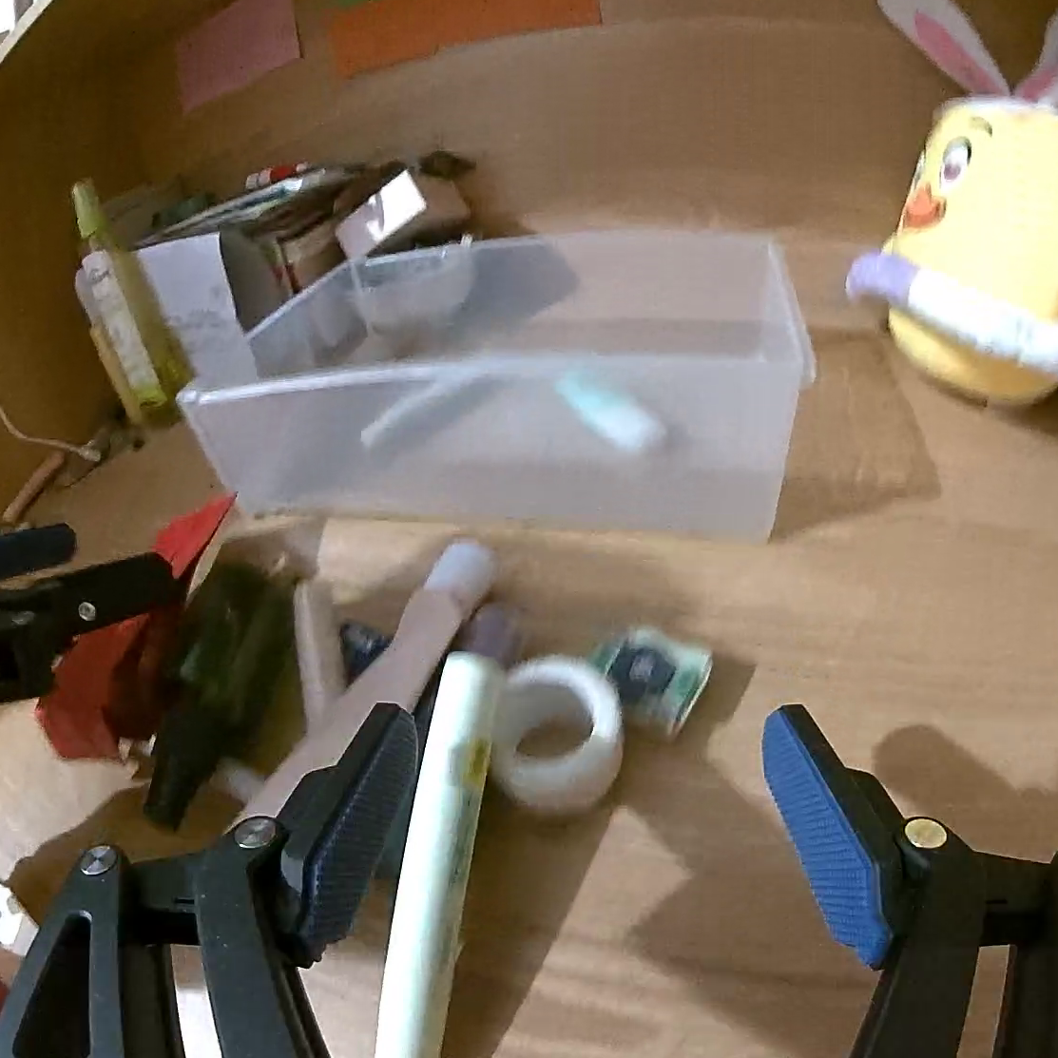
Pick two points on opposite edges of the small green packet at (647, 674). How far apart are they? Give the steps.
True size ≈ 3.4 cm
Edge pixels: (596, 649), (697, 700)
Size in pixels = √((697 − 596)² + (700 − 649)²) = 113 px
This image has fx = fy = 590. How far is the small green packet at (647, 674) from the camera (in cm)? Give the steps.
Depth = focal length × true size ÷ size in pixels = 590 × 3.4 ÷ 113 = 17.8 cm
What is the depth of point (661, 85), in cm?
28.5
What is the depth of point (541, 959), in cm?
12.3
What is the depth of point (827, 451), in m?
0.249
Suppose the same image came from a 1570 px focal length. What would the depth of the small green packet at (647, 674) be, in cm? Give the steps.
Depth = focal length × true size ÷ size in pixels = 1570 × 3.4 ÷ 113 = 47.2 cm
